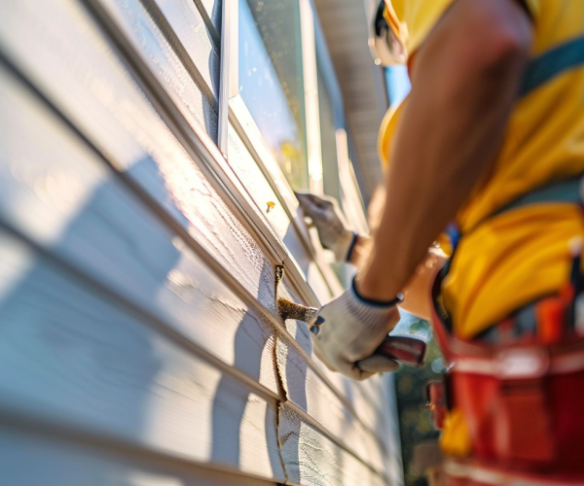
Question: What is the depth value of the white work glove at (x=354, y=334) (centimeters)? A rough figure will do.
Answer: Roughly 97 centimeters from the viewpoint.

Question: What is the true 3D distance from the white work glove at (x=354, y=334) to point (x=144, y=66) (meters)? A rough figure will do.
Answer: 0.42 meters

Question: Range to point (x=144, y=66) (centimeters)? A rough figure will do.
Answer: It's about 92 centimeters away.

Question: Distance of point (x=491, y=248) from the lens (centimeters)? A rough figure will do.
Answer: It's 83 centimeters away.

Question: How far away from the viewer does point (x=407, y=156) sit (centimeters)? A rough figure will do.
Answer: I'd estimate 83 centimeters.

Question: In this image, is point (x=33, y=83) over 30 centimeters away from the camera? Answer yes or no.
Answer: yes

